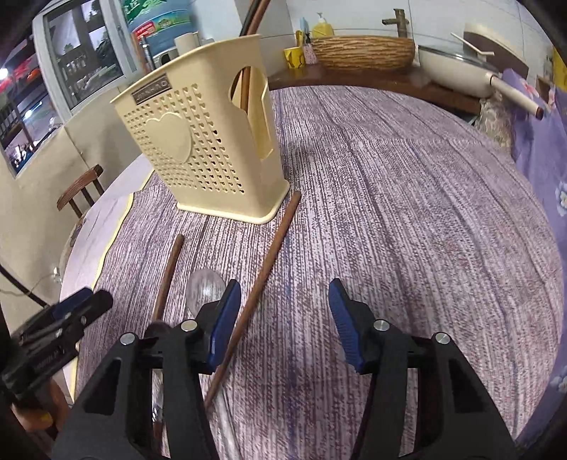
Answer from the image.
How far is the spoon @ x=206, y=288 from where the picture was taken? I'd estimate 0.150 m.
If I'm looking through this camera, how far away is the cream perforated utensil holder @ x=202, y=149? Close to 0.149 m.
Between the spoon @ x=206, y=288 and the cream perforated utensil holder @ x=202, y=149, what's the distance? Close to 0.105 m.
Is the woven basket @ x=361, y=51 nearer the camera than point x=263, y=318, or is it the reverse? That would be point x=263, y=318.
Where along the depth axis is point x=394, y=321, counting from the camera? It's about 0.120 m away.
What's the range from the camera to point x=139, y=335? Close to 0.143 m.
Which is further off, point x=275, y=222 or point x=215, y=114? Point x=275, y=222.
Can you tell how far point x=285, y=332 is from the camera? 0.132 m from the camera.
